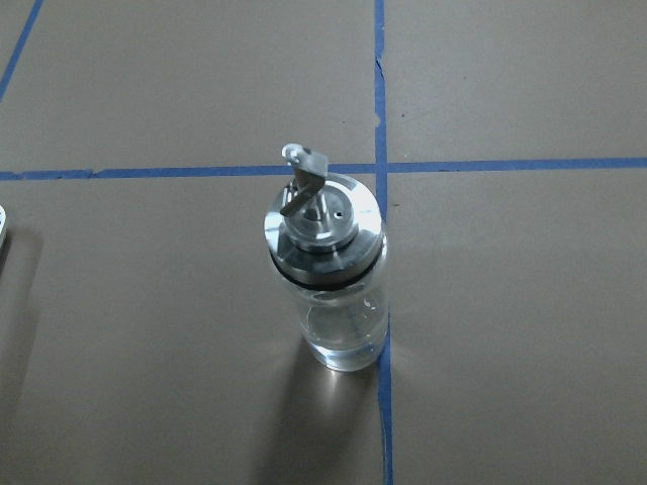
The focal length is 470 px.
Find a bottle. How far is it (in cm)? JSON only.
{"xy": [325, 226], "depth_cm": 19.2}
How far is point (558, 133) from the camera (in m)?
0.409
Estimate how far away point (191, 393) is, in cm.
33.6
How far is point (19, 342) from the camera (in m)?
0.364
